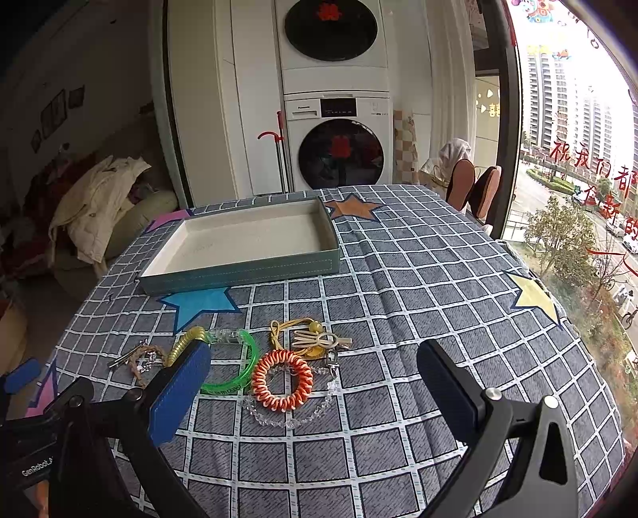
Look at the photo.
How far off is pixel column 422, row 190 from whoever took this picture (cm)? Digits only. 57.8
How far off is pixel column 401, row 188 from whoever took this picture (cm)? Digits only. 59.1
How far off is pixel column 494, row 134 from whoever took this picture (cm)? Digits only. 100.5
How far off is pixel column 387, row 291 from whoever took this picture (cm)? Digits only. 28.2
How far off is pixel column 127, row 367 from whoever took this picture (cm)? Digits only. 20.8
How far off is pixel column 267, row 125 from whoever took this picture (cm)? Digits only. 122.1
